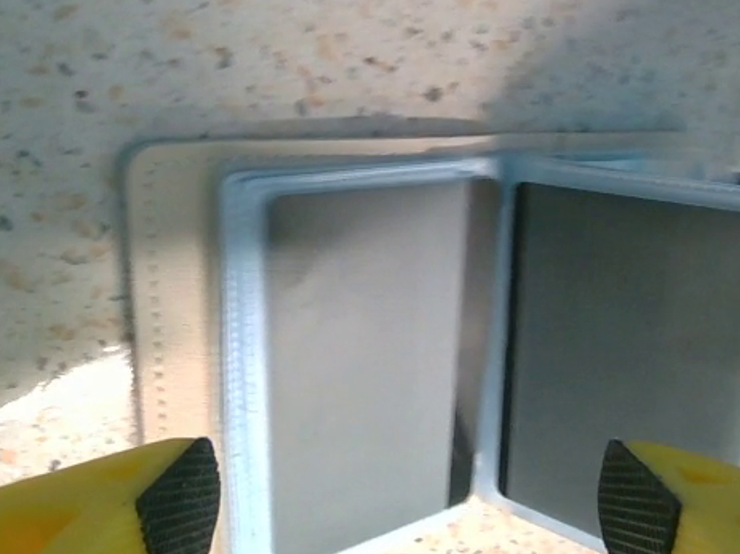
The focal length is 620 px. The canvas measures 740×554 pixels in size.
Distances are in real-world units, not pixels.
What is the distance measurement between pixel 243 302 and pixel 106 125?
1.60 inches

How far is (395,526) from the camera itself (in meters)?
0.16

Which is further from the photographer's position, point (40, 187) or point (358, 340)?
point (358, 340)

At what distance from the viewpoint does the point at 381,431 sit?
0.15 meters

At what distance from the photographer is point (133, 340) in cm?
11.7

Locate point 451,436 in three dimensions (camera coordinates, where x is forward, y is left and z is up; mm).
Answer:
(159, -21, -40)

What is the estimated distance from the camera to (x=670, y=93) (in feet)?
0.56

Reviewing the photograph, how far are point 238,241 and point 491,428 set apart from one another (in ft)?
0.27

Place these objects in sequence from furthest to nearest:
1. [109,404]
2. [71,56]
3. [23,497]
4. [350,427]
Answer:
[350,427]
[109,404]
[71,56]
[23,497]

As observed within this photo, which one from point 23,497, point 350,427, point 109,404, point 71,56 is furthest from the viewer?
point 350,427

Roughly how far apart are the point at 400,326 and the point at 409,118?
4.6 cm

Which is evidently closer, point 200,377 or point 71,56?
point 71,56

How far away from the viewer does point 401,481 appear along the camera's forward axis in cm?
15.5

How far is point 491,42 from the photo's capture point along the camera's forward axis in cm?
13.5

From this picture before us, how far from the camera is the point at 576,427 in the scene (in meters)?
0.14

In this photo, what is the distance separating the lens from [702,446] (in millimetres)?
120

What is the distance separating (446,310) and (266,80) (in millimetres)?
65

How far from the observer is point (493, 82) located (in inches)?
5.47

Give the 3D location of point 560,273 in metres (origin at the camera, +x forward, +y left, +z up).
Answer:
(0.131, -0.041, 0.001)

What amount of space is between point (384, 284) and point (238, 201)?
37 mm

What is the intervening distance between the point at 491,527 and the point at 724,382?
0.10 meters

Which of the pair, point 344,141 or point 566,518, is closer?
point 344,141

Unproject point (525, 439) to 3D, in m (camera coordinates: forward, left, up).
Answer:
(0.150, -0.037, -0.039)
